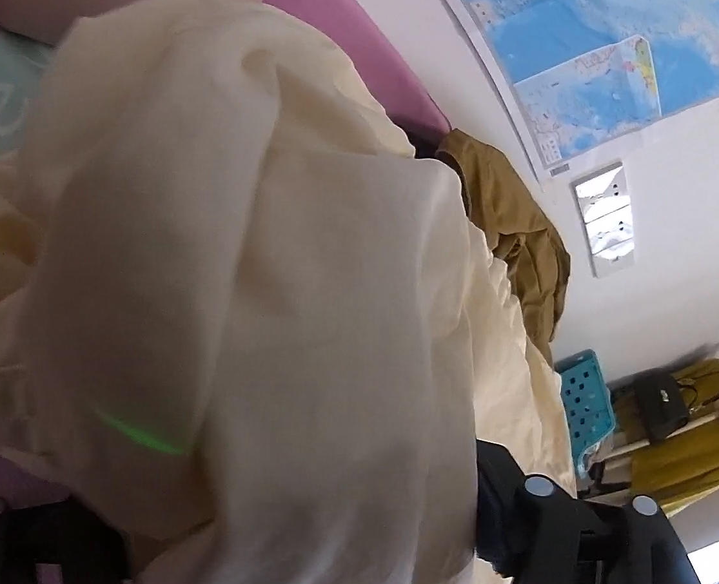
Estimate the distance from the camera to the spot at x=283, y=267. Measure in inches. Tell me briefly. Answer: Roughly 3 inches from the viewpoint.
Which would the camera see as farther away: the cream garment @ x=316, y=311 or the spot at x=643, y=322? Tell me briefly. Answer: The spot at x=643, y=322 lies farther out.
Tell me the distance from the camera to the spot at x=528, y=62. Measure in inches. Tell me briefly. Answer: Estimated at 14 inches.
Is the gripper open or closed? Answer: Can't tell; fabric hides much of it
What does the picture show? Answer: A tilted close view of a large piece of cream fabric in a room, with brown cloth, a teal basket and a white wall behind it, and black gripper parts at the bottom edge.
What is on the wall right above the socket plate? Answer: A map
